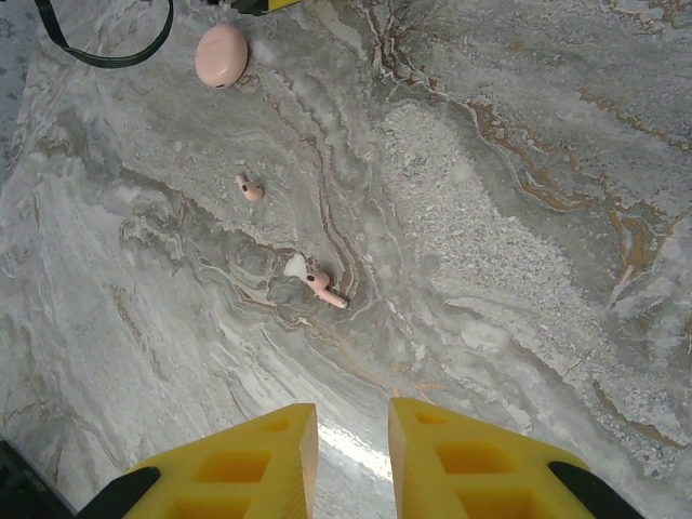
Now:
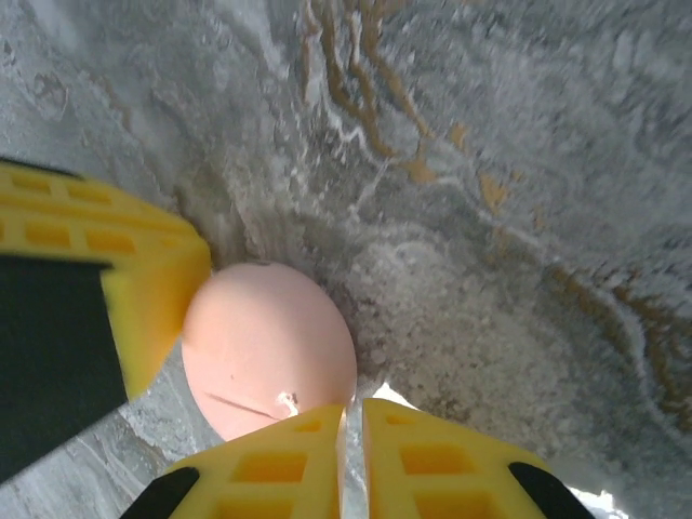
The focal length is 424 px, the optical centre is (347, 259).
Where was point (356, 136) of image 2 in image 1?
[390, 74]
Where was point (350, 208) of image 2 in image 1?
[386, 98]
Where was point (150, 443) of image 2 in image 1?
[265, 245]
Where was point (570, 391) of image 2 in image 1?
[457, 139]
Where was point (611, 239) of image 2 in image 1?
[466, 88]
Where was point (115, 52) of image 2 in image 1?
[291, 60]
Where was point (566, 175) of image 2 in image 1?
[453, 73]
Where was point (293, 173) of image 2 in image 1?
[365, 91]
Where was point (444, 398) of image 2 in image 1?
[417, 158]
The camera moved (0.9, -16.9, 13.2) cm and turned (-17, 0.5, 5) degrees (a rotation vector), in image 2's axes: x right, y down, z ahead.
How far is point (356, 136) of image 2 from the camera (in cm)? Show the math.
Same point in image 1: (390, 74)
Lens distortion: small
With the camera's turn undone = (390, 74) rotated by (17, -0.5, -5) degrees = (369, -108)
Shift in y = -108 - 136 = -244 px
Pixels from centre = -108 - 259 = -367 px
Depth = (focal length * move down - pixels from centre * move ahead) / shift = (424 * (-16.9) - (-367) * 13.2) / (-244) = (-7165.6 - (-4844.4)) / (-244) = -2321.2 / (-244) = 9.5 cm
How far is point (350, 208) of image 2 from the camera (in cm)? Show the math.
Same point in image 1: (386, 98)
Lens distortion: small
With the camera's turn undone = (386, 98) rotated by (17, -0.5, -5) degrees = (366, -73)
Shift in y = -73 - 208 = -281 px
Pixels from centre = -73 - 259 = -332 px
Depth = (focal length * move down - pixels from centre * move ahead) / shift = (424 * (-16.9) - (-332) * 13.2) / (-281) = (-7165.6 - (-4382.4)) / (-281) = -2783.2 / (-281) = 9.9 cm
